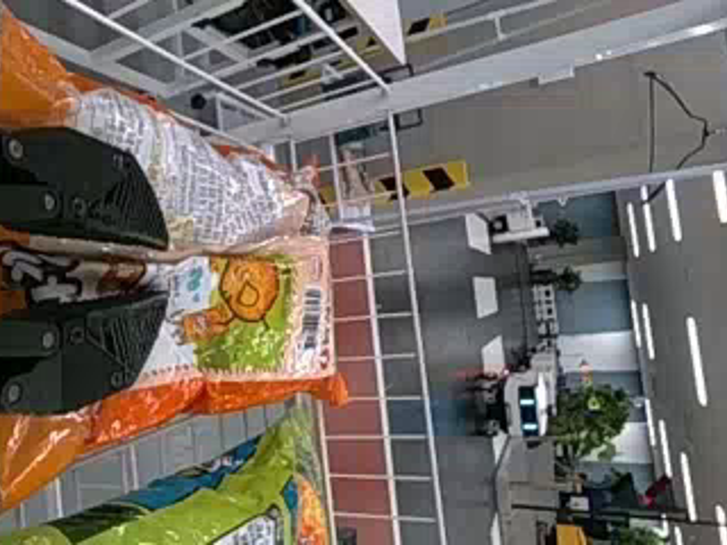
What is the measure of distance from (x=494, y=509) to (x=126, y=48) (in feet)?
20.838

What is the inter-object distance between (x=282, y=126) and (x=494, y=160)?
169.8 centimetres

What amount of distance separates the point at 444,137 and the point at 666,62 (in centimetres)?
76.9

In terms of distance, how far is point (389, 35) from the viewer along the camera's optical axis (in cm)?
118.0

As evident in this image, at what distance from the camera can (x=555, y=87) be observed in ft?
6.021

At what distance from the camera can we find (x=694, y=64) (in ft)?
5.483

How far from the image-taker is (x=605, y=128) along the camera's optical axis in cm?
178.1

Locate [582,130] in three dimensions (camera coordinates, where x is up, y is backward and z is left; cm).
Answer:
(50.9, -180.7, -78.0)

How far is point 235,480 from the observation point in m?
0.242

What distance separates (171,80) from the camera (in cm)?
154.0

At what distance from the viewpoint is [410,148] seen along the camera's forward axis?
2.052m

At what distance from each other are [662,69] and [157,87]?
1652 millimetres

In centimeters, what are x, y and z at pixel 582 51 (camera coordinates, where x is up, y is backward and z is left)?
(12.6, -28.7, -12.4)

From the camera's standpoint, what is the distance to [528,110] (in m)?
1.873

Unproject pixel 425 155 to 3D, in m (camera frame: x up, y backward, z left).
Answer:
(0.478, -2.030, -0.251)

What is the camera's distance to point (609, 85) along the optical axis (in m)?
1.769

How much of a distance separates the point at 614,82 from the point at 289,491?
6.325ft
